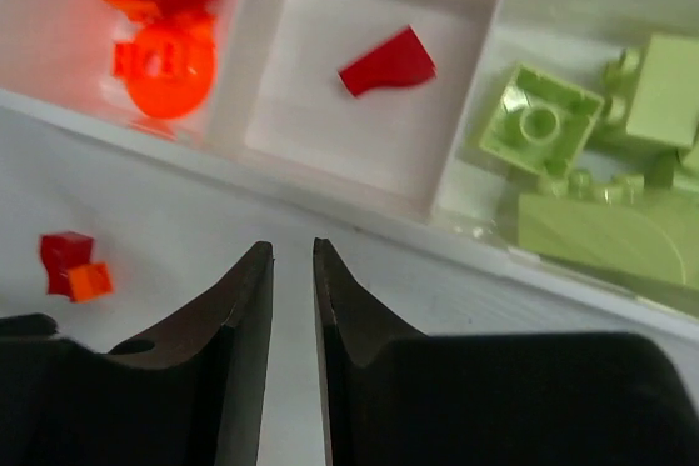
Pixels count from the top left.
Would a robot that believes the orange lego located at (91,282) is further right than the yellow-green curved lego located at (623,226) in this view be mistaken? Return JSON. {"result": "yes"}
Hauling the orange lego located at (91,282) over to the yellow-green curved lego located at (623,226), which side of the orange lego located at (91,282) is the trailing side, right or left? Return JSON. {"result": "left"}
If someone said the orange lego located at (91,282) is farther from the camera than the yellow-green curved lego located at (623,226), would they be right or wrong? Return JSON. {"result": "right"}
